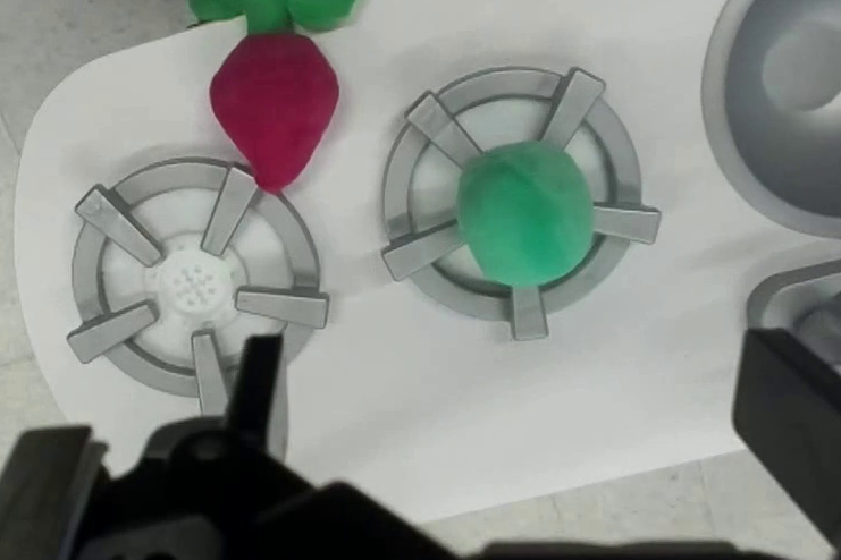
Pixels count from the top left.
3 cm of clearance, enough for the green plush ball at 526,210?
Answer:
No.
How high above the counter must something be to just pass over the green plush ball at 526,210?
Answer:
8.5 cm.
